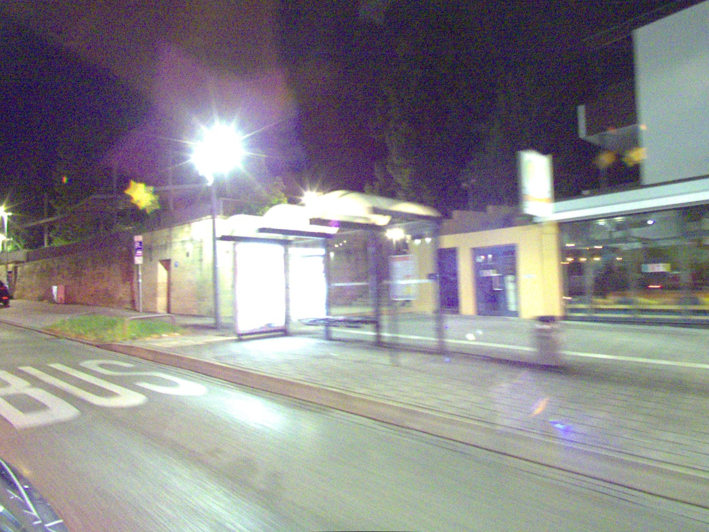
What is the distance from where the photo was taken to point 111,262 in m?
22.0

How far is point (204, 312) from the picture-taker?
16190mm

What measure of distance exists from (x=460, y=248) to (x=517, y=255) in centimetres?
218

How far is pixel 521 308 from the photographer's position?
13.0 m

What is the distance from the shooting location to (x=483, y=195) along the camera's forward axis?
22169 mm

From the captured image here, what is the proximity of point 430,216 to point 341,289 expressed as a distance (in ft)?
39.5

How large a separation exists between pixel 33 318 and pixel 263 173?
14.7 meters

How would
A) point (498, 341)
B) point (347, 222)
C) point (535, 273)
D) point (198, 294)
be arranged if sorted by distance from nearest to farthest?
1. point (347, 222)
2. point (498, 341)
3. point (535, 273)
4. point (198, 294)

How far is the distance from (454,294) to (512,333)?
7.01m

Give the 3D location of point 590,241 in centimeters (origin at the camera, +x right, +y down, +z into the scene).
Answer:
(639, -65, 1175)

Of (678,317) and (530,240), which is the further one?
(530,240)

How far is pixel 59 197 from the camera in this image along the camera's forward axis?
48393 millimetres

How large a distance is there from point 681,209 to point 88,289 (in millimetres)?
25330

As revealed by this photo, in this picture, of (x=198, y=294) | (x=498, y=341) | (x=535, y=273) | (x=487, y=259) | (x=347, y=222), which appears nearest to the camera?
(x=347, y=222)

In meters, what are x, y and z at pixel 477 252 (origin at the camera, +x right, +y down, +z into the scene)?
(4.03, -0.41, 14.37)

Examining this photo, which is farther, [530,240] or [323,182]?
[323,182]

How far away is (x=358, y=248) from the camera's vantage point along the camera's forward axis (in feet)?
66.6

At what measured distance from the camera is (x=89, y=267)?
2358cm

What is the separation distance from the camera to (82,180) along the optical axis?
162 feet

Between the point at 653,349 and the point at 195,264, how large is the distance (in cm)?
1453

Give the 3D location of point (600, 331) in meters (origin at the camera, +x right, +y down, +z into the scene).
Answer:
(5.63, 1.46, 9.95)

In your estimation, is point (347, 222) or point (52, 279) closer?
point (347, 222)

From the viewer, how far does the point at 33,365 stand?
8020 millimetres
